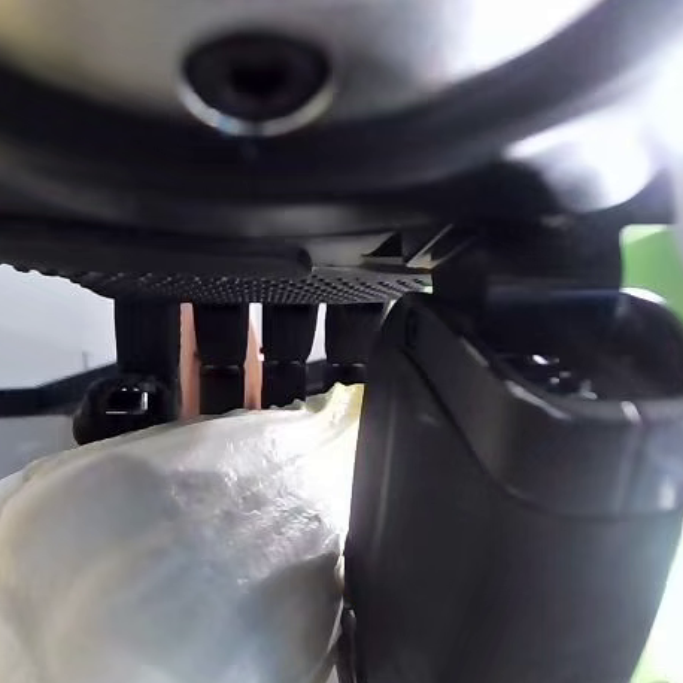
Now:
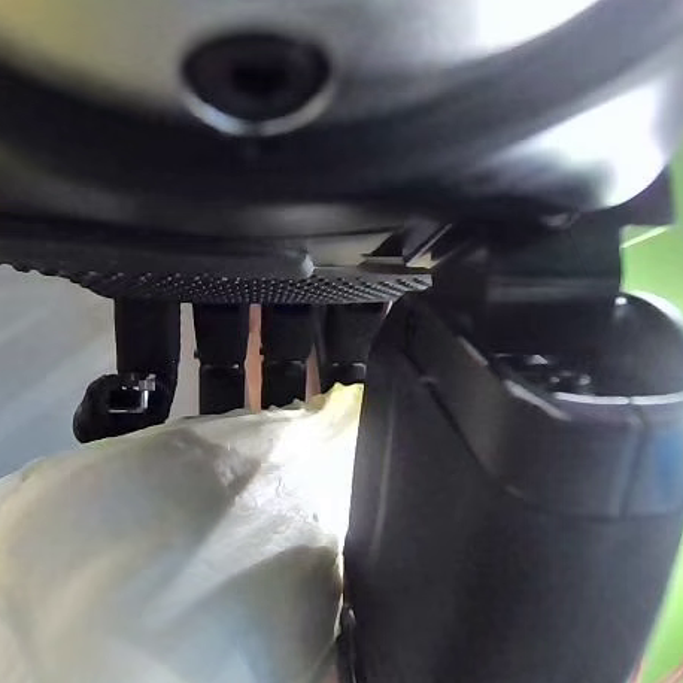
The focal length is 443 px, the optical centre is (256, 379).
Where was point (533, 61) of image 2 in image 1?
on the gripper
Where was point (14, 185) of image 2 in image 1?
on the gripper
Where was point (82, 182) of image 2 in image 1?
on the gripper
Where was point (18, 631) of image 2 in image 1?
moved
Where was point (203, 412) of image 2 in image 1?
on the gripper
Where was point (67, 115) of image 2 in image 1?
on the gripper
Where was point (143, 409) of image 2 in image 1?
on the gripper
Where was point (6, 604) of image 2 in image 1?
moved
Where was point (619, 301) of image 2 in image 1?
on the gripper
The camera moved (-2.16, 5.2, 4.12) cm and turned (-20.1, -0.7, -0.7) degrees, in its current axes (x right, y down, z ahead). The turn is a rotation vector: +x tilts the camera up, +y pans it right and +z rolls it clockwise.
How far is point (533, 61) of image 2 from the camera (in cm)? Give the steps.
Match in image 1: it moves with the camera, so can't triangulate
Estimated depth: about 3.5 cm
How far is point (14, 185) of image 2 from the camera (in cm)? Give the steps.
Match in image 1: it moves with the camera, so can't triangulate
Estimated depth: about 4.7 cm
